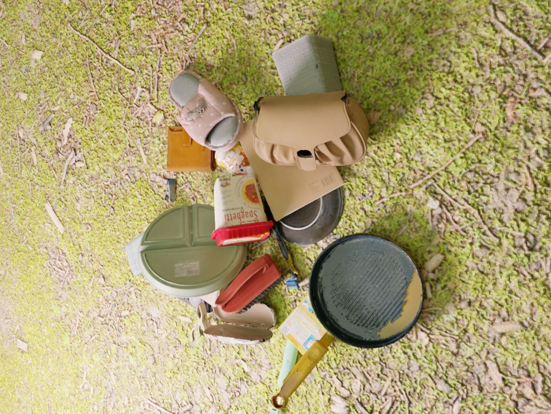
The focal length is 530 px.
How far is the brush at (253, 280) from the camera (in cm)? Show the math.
Edges: (221, 309), (274, 263)
True size across the line of sight ≈ 14.2 cm
Apparent size = √((274 − 221)² + (309 − 263)²) = 70 px
Distance from the camera = focal length × true size / apparent size = 530 × 14.2 / 70 = 107.5 cm
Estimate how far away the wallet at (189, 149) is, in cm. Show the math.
Edges: (167, 152), (214, 152)
True size across the line of sight ≈ 10.7 cm
Apparent size = 214 − 167 = 47 px
Distance from the camera = focal length × true size / apparent size = 530 × 10.7 / 47 = 120.7 cm
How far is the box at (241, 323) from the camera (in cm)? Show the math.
Edges: (198, 323), (275, 323)
True size across the line of sight ≈ 16.1 cm
Apparent size = 275 − 198 = 77 px
Distance from the camera = focal length × true size / apparent size = 530 × 16.1 / 77 = 110.8 cm
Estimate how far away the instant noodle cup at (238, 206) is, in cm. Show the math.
Edges: (243, 174), (243, 243)
True size across the line of sight ≈ 13.6 cm
Apparent size = 243 − 174 = 69 px
Distance from the camera = focal length × true size / apparent size = 530 × 13.6 / 69 = 104.5 cm
